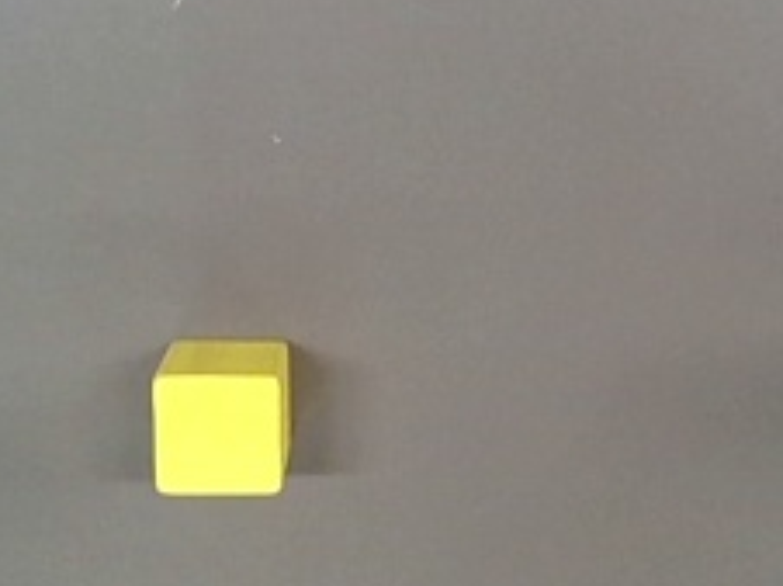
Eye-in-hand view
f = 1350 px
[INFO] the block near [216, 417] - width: 5 centimeters
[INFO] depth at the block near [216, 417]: 53 centimeters
